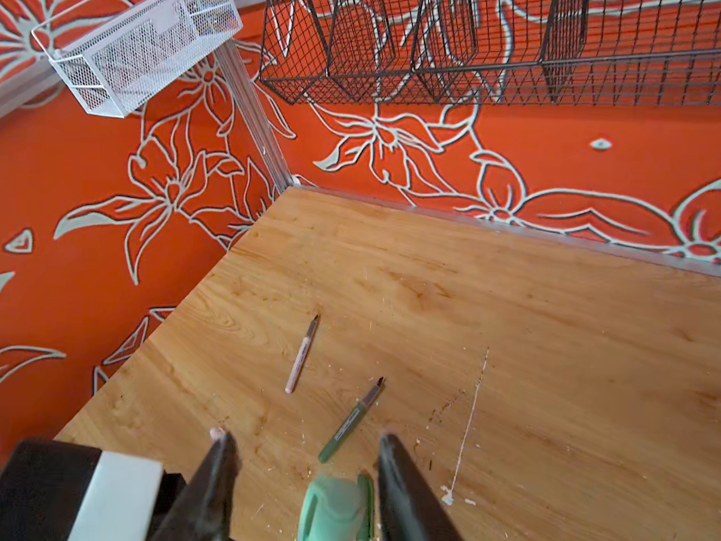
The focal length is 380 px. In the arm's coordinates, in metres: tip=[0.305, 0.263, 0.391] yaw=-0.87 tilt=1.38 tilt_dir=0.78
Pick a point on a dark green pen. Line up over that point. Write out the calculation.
Dark green pen: pixel (365, 402)
Where the gripper would land: (334, 494)
Gap right in the picture ≈ -0.057 m (measured parallel to the ground, though from here the point appears right of the landing spot)
Gap up in the picture ≈ 0.213 m
Picture right, in the arm's axes = (cos(yaw), sin(yaw)) = (cos(-0.87), sin(-0.87)) = (0.645, -0.764)
Picture up, in the arm's axes = (-sin(yaw), cos(yaw)) = (0.764, 0.645)
Move = gap right * picture right + gap up * picture up = -0.057 * (0.645, -0.764) + 0.213 * (0.764, 0.645) = (0.126, 0.181) m
New position = tip + move = (0.305, 0.263) + (0.126, 0.181) = (0.431, 0.444) m
Length of the move = sqrt(0.126^2 + 0.181^2) = 0.221 m
Lined up to begin with (within 0.02 m)? 0.221 >= 0.02, so no
